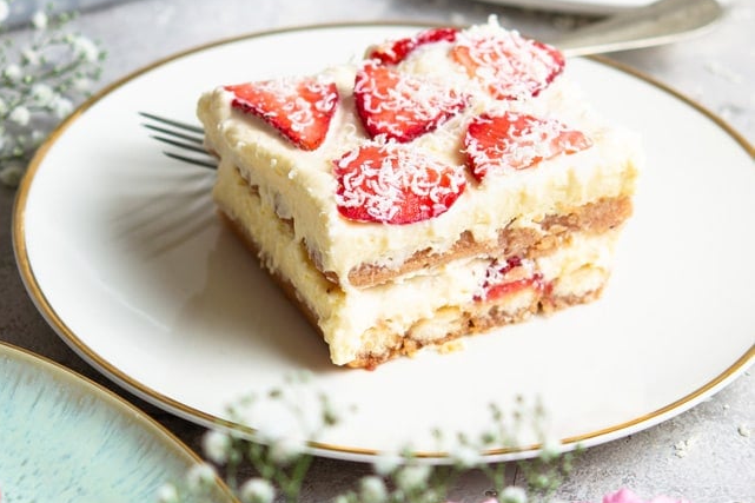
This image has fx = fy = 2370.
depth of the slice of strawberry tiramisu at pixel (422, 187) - 53 cm
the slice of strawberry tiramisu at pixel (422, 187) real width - 7 cm
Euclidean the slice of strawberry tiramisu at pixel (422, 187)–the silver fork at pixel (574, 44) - 12 cm
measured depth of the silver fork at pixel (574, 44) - 63 cm
